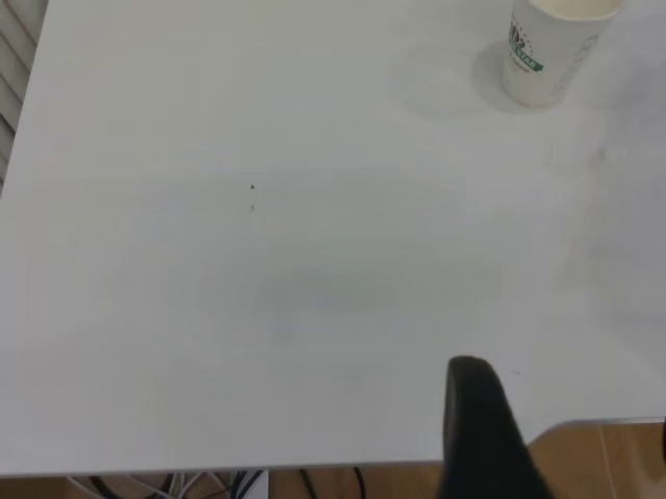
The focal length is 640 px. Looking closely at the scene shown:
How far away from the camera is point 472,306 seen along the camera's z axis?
1.637ft

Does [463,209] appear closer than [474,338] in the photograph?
No

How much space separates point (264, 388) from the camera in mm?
477

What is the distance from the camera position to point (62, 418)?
0.473m

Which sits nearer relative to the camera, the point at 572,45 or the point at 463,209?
the point at 572,45

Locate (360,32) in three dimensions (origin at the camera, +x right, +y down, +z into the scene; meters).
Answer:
(0.020, -0.223, 0.634)

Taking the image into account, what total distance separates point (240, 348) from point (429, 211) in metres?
0.193

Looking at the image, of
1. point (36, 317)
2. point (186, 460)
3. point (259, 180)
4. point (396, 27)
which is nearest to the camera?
point (186, 460)

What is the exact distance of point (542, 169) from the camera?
0.552m

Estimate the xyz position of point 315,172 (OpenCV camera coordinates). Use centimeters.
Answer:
(-2.1, -7.5, 56.2)

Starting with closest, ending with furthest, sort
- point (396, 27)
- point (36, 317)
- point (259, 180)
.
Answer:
1. point (36, 317)
2. point (259, 180)
3. point (396, 27)

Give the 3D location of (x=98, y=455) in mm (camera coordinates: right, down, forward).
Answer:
(-173, 142, 460)

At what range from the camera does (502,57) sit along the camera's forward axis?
61.1 centimetres

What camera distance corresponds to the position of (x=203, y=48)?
633 millimetres

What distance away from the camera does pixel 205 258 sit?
527 mm

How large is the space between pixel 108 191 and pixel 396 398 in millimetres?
307

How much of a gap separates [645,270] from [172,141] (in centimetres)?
41.6

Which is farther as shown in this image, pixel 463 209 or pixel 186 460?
pixel 463 209

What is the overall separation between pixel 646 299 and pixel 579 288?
0.050m

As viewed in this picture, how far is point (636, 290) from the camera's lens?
498 millimetres

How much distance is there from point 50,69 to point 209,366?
0.355 metres

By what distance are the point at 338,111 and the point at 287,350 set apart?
23.4 cm

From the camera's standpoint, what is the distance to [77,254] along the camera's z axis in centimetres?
53.4
